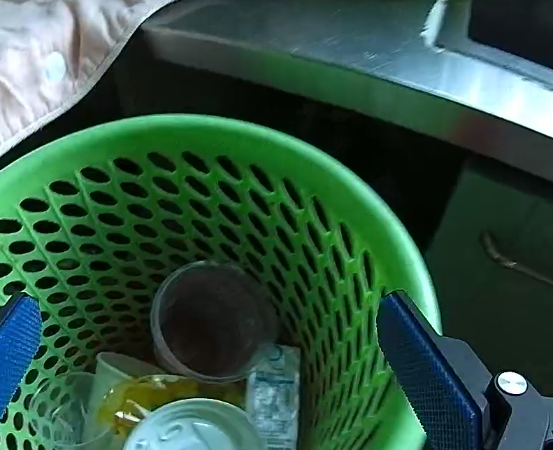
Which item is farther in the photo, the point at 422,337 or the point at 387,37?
the point at 387,37

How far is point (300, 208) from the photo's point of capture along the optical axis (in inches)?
10.41

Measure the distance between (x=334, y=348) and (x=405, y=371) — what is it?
0.596ft

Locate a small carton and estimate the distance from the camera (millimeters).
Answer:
(274,400), 305 millimeters

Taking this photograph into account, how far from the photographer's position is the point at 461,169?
0.933 ft

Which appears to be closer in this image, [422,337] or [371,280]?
[422,337]

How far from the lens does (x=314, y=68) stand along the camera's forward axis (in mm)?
272

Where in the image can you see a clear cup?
(214, 323)

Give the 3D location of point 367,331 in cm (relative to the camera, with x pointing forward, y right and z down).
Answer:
(22.9, 5.1, 5.9)

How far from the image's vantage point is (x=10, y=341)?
86mm

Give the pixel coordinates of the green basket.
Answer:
(68, 134)

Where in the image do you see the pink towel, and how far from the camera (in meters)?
(40, 29), 0.290 meters

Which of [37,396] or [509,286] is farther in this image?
[509,286]

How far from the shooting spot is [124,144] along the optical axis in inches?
10.37

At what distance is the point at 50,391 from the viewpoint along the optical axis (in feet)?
0.931

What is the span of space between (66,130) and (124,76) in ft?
0.232

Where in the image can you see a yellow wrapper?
[138, 400]

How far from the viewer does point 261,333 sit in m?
0.320

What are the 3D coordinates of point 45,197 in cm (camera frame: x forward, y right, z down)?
(25.1, -15.0, -1.5)

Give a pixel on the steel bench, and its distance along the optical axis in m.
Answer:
(298, 29), 0.298 m

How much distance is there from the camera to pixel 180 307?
306 millimetres

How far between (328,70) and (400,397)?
0.202m

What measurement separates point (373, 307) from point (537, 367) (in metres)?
0.255
